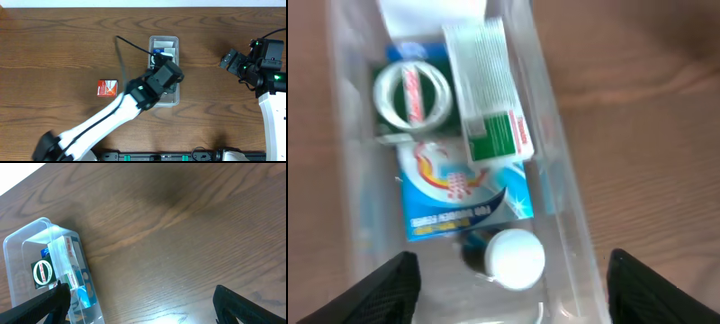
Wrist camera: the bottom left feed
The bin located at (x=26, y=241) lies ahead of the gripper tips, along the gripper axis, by 23.6 centimetres.
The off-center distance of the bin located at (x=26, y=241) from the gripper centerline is 27.2 centimetres to the left.
